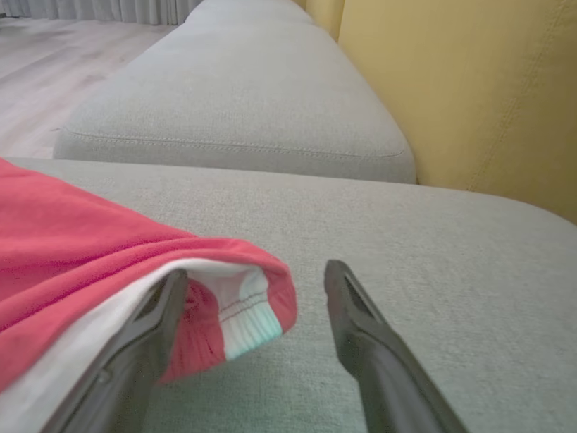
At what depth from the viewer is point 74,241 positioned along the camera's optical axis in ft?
0.434

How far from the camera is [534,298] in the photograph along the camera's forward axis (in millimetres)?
244

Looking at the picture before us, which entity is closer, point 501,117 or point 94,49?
point 501,117

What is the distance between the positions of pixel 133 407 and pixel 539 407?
0.655 ft

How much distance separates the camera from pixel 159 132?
481 millimetres

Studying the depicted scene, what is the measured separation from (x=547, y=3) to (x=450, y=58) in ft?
0.516

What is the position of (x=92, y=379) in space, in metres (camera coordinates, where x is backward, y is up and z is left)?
(-0.063, -0.032, 0.039)

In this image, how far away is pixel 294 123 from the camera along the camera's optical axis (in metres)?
0.520

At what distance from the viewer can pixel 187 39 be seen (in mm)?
881

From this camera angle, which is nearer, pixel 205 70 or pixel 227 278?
pixel 227 278

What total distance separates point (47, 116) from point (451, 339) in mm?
1594

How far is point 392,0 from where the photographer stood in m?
0.826

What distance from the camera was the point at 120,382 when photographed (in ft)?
0.208

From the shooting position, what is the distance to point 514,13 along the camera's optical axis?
1.442 feet

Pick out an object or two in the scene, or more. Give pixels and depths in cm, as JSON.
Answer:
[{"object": "yellow backrest", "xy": [503, 69], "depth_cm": 45.5}]

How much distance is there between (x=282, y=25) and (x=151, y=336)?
4.160 feet

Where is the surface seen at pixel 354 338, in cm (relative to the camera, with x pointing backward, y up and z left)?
(-8.0, -2.8, -1.5)

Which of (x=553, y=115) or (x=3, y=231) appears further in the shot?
(x=553, y=115)
